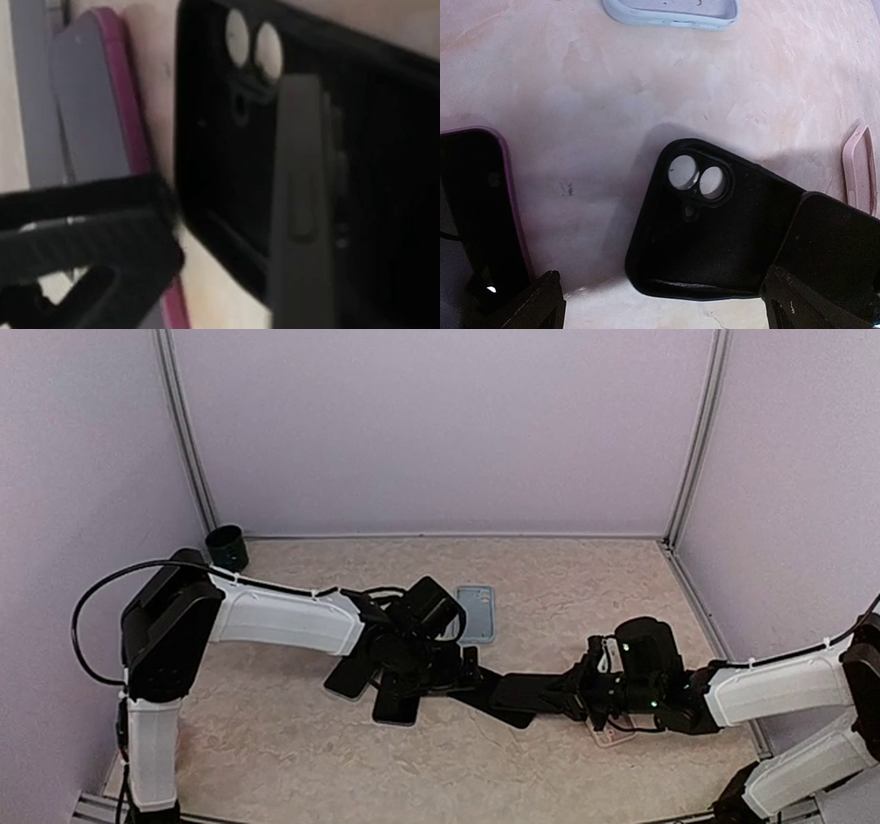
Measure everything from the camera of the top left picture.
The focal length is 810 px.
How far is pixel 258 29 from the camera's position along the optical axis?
0.684 ft

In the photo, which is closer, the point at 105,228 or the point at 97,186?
the point at 105,228

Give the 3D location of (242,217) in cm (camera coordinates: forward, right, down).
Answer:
(22.5, 0.6, 1.5)

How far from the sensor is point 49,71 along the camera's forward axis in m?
0.351

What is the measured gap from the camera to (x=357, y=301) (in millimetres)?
186

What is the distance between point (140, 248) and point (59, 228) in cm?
1.8

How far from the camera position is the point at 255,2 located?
0.640 feet

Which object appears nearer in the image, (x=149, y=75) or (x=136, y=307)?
(x=136, y=307)

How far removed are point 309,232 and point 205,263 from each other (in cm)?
17.1

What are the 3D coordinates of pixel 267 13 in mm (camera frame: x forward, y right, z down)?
(186, 11, -35)

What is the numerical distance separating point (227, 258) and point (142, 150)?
72 mm

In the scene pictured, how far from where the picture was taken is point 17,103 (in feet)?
1.496

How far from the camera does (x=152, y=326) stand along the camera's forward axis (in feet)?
0.969

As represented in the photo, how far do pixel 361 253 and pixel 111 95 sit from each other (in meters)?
0.132

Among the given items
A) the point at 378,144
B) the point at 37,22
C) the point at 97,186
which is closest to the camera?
the point at 378,144

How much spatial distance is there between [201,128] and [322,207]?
136mm

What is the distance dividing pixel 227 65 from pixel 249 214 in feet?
0.136

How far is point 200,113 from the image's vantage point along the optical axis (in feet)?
0.771

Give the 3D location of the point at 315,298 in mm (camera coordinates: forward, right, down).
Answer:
(87, 10, 15)

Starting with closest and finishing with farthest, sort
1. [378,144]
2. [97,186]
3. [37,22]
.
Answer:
[378,144]
[97,186]
[37,22]

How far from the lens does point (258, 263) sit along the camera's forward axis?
22.0 centimetres

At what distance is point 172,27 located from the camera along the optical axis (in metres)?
0.258
